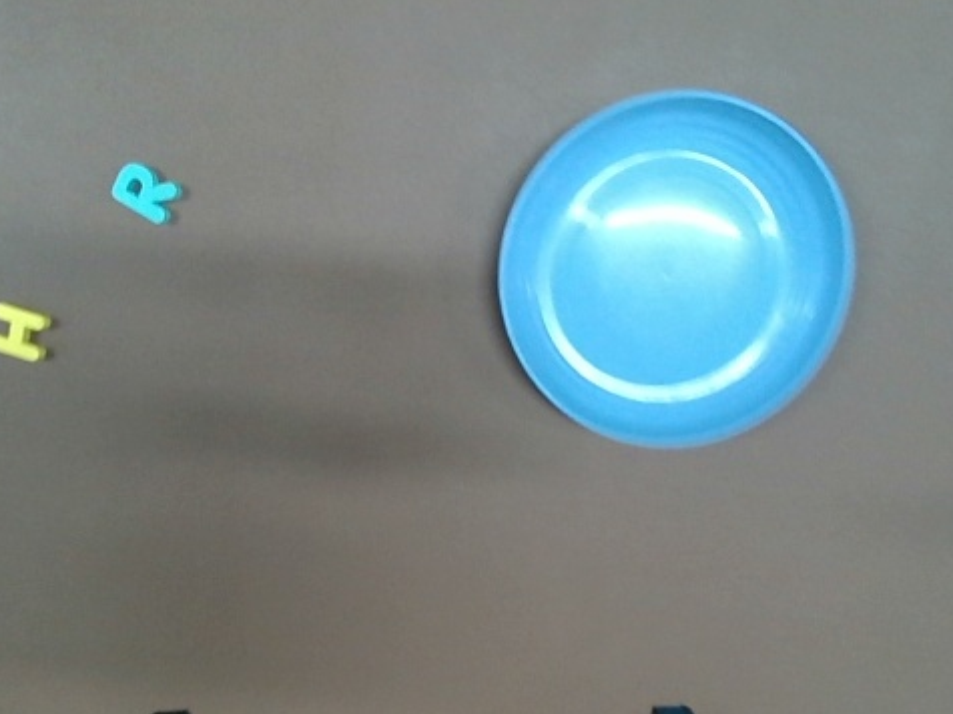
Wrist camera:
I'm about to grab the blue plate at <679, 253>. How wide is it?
19.7 centimetres.
